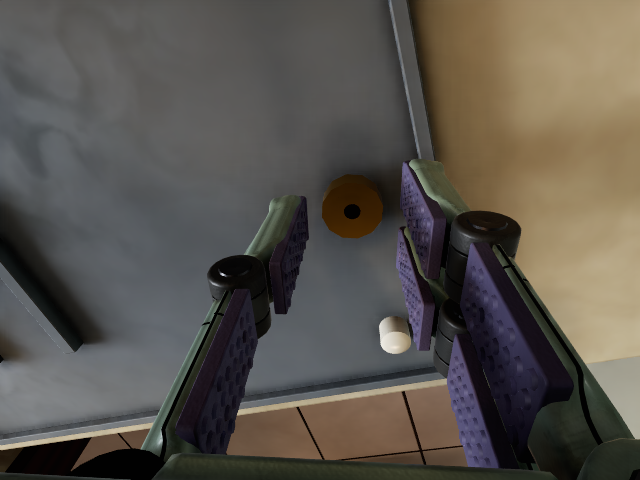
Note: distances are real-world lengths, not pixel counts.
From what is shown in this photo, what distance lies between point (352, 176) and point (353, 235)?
0.080 feet

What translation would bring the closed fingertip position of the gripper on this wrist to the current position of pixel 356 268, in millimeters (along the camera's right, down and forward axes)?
(6, 14, 54)

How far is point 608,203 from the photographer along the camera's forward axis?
0.167m

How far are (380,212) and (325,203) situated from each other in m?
0.022

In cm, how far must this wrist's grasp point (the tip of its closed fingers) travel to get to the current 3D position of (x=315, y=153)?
4.7

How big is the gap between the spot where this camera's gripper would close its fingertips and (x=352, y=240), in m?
0.046

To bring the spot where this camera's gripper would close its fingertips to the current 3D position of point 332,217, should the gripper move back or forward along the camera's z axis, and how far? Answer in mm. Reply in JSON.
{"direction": "forward", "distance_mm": 25}

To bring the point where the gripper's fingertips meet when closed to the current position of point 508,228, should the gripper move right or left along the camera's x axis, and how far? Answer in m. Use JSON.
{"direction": "right", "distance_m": 0.030}

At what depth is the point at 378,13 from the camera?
0.132 metres

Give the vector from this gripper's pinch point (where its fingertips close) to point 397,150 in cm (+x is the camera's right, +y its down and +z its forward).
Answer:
(2.0, -3.6, 2.4)

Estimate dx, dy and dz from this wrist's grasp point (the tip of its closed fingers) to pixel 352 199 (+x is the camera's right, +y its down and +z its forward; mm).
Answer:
(2, -16, 20)

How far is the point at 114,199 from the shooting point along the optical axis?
17.5 cm

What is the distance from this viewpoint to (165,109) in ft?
0.502

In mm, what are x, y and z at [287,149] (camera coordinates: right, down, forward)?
(-14, -38, 158)

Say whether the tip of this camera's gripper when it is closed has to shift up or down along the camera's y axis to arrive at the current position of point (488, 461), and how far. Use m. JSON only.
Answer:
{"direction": "down", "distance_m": 0.041}

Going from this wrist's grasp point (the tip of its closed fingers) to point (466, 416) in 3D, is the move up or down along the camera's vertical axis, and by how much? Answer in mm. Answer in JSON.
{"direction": "down", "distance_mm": 38}

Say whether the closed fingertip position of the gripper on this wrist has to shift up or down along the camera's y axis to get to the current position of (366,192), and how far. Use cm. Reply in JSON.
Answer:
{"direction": "up", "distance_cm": 1.8}

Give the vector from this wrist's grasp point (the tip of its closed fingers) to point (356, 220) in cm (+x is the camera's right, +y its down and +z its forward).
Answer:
(0.4, -0.8, 2.5)

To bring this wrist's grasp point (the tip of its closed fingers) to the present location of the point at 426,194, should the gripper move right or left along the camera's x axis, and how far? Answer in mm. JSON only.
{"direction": "right", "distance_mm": 18}

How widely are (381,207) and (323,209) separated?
0.076ft
